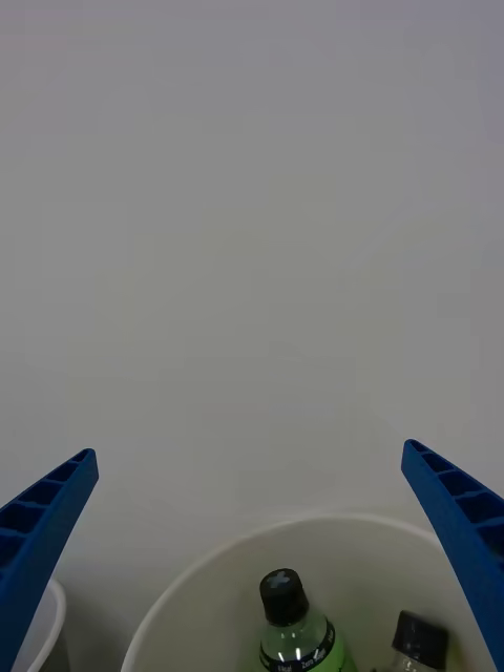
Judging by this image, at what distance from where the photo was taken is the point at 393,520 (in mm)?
289

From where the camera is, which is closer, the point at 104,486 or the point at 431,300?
the point at 431,300

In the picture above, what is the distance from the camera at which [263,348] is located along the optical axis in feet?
0.984

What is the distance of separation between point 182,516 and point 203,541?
0.089 ft

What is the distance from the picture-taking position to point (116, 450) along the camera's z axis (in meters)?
0.324

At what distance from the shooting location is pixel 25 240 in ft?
1.037

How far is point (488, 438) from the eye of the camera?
0.289 m

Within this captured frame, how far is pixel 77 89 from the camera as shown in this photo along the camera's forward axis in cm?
29.9

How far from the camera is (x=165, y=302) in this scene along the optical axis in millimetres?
306

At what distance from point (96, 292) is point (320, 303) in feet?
0.554

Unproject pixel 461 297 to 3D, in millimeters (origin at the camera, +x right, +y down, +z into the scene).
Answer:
(143, -27, 278)

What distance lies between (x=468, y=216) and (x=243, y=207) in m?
0.153

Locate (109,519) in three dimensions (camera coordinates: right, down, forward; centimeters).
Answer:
(-11.5, 14.9, 33.5)

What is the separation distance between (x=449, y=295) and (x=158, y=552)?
300 mm

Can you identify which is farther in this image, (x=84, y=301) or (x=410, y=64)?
(x=84, y=301)

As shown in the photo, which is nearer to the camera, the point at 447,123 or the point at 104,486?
the point at 447,123

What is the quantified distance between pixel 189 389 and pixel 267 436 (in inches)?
2.68

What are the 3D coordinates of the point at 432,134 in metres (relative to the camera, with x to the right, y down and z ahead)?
(0.121, -0.134, 0.271)

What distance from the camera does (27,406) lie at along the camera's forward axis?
330mm

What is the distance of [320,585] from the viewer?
0.309 meters
